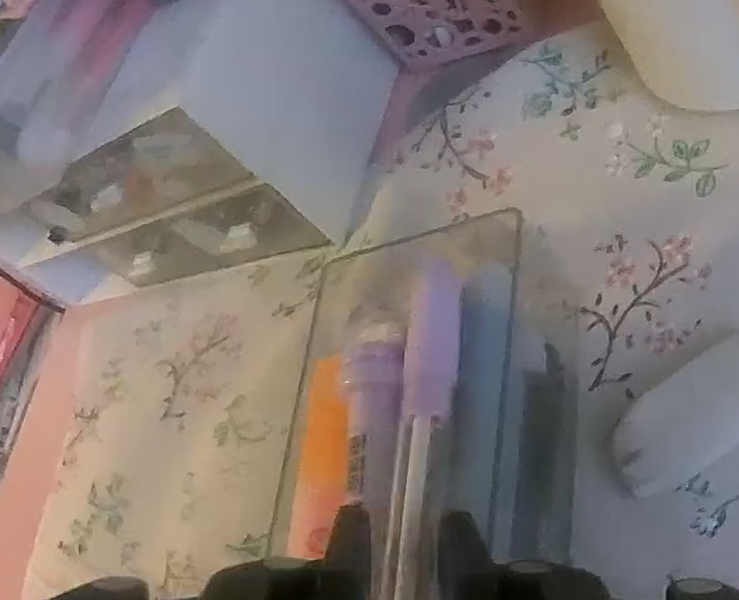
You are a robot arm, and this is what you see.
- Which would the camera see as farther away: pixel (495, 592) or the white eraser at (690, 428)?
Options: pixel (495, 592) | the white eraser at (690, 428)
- the white eraser at (690, 428)
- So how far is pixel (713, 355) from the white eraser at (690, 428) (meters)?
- 0.021 meters
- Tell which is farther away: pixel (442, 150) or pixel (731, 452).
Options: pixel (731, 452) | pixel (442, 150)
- pixel (442, 150)
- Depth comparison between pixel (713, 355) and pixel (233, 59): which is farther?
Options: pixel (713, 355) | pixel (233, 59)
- pixel (233, 59)
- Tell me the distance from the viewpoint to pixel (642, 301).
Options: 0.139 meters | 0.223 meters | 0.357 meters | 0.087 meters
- 0.223 meters
